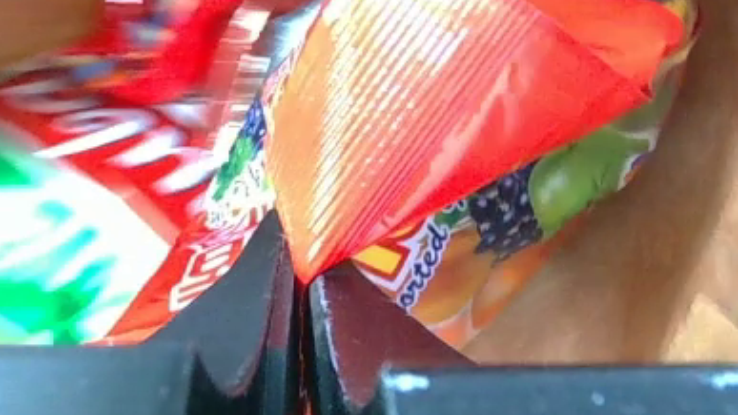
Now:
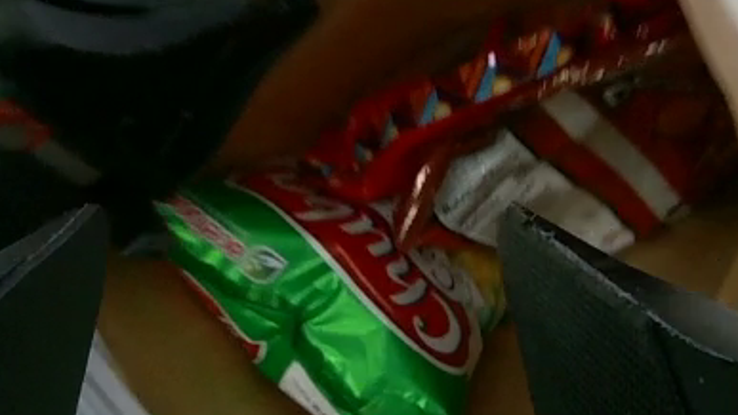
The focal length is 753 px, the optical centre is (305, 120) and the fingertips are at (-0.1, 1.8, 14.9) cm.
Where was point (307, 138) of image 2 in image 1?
[79, 19]
